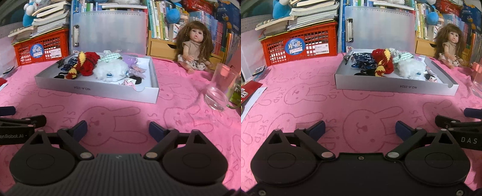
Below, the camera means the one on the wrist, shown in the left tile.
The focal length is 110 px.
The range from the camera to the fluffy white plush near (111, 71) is 25.7 cm.
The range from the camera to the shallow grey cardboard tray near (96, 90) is 21.7 cm.
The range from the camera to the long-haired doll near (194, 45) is 37.2 cm.
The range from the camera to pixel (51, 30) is 36.7 cm.
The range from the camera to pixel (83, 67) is 28.4 cm.
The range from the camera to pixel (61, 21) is 36.7 cm.
